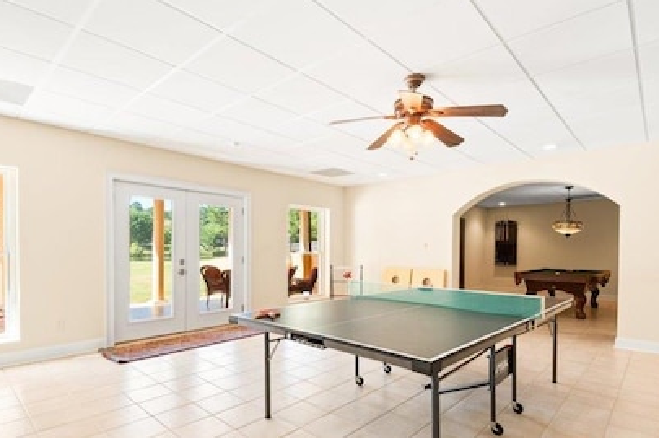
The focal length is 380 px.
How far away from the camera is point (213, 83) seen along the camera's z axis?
10.9 feet

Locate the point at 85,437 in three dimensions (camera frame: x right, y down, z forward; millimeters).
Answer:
(-1706, 1535, 2521)

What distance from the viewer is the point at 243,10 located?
7.71ft

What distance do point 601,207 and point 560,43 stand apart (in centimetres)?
942

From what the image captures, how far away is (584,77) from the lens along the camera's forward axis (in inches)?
126

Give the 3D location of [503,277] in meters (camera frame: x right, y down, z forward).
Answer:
(5.41, 1.89, 11.68)

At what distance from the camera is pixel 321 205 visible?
810 cm

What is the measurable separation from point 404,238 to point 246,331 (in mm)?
3591

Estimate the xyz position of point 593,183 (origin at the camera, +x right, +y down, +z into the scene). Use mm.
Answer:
(3699, -466, 5391)

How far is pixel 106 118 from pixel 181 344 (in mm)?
2901

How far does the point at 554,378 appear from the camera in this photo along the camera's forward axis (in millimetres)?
3575

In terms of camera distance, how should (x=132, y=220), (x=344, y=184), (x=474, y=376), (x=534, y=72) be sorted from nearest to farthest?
(x=534, y=72)
(x=474, y=376)
(x=132, y=220)
(x=344, y=184)

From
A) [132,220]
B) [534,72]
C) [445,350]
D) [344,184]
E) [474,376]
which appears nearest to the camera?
[445,350]

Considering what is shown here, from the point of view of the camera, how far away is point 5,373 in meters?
3.81

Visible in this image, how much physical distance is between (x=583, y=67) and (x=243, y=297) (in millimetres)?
5470

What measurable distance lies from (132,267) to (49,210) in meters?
1.21

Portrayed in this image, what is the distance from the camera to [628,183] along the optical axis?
512cm

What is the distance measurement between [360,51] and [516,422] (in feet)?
9.70

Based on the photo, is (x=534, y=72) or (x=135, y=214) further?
(x=135, y=214)

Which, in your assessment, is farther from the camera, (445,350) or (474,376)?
(474,376)

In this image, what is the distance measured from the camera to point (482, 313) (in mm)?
3120

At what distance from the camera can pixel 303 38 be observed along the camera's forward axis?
8.60 ft

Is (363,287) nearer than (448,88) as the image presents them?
No
